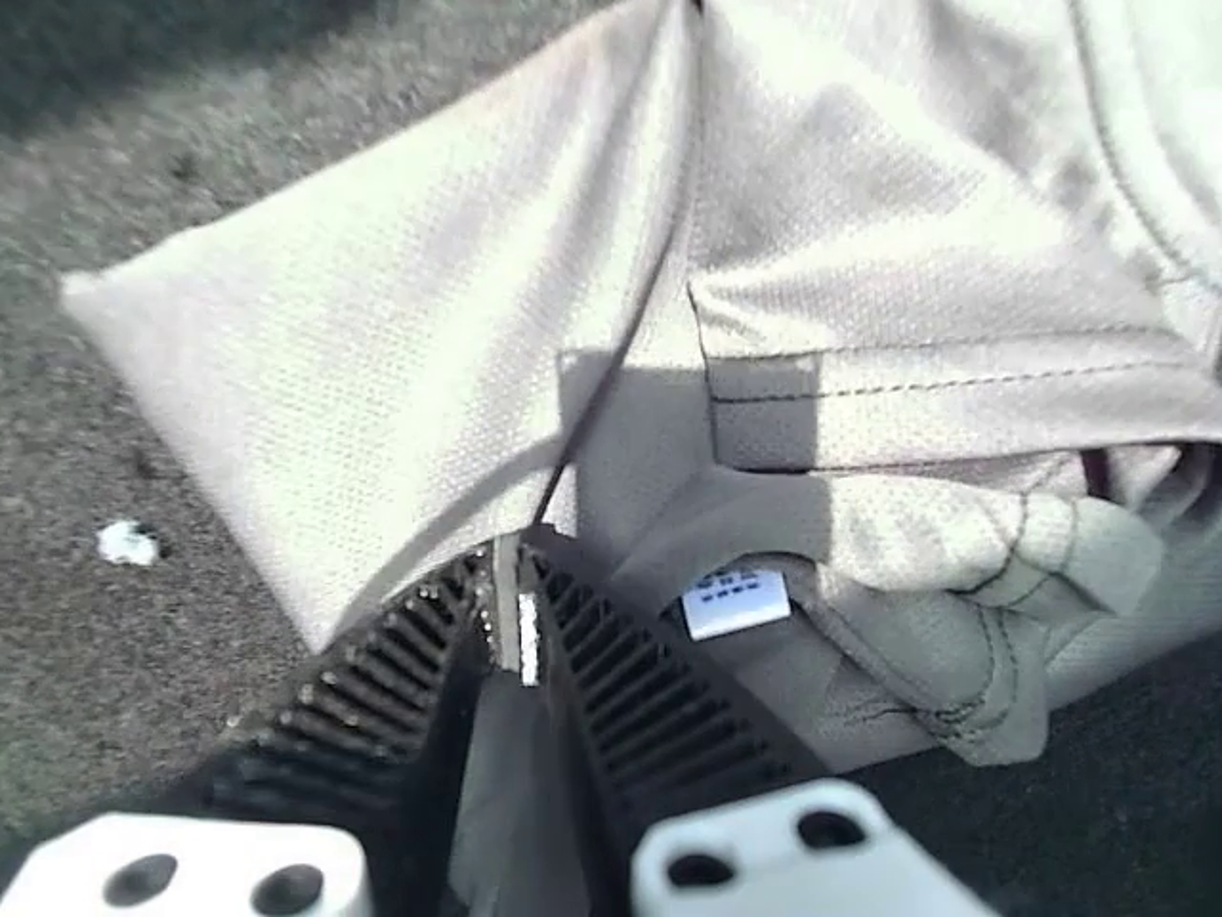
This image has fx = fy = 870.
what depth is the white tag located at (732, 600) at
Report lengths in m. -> That's 0.135 m.
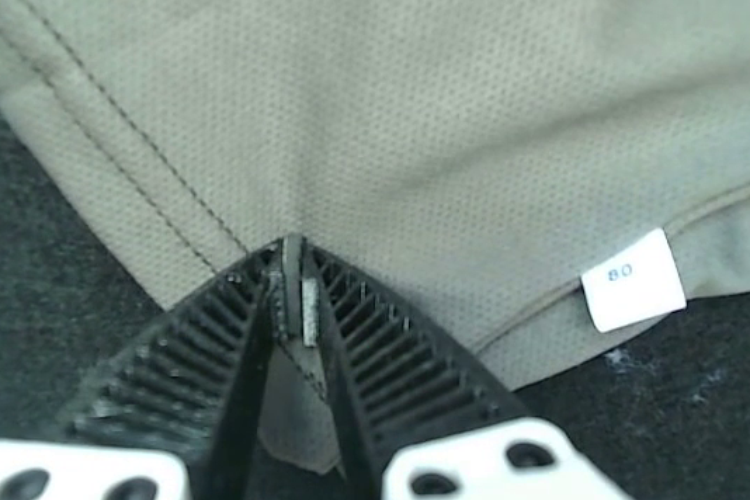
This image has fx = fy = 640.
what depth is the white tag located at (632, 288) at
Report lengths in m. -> That's 0.152 m.
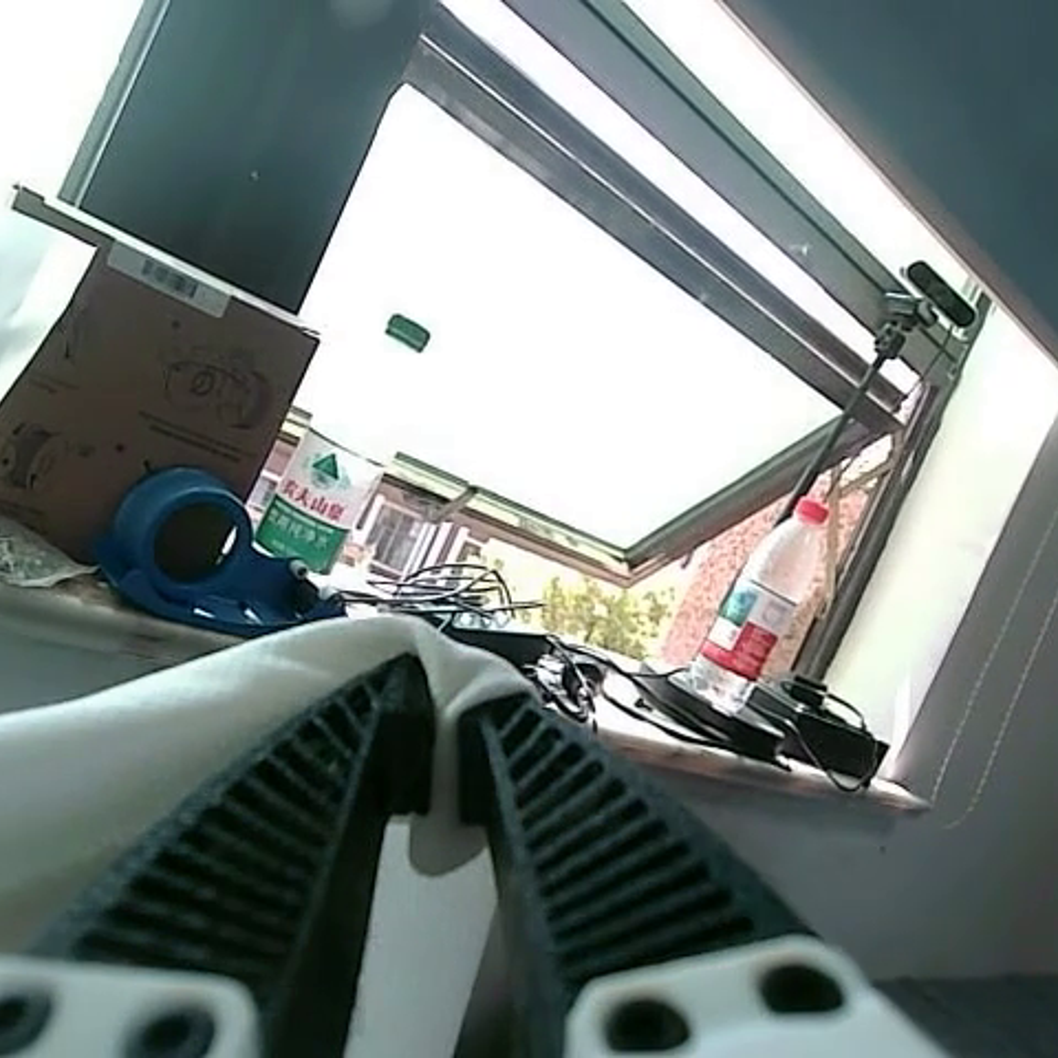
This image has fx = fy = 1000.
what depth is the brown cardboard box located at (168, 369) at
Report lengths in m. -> That's 0.627 m.
